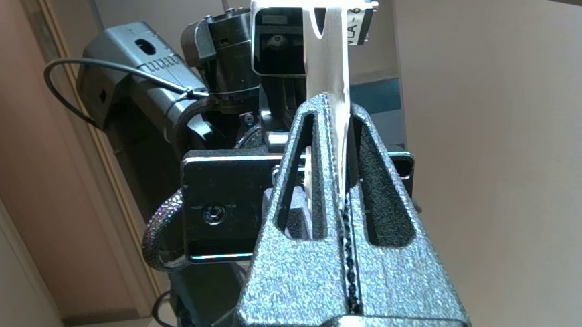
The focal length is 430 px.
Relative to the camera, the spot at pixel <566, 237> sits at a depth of 48 cm.
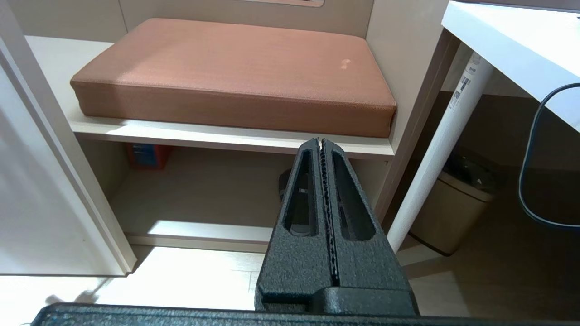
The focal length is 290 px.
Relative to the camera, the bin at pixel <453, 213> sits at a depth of 82 cm.
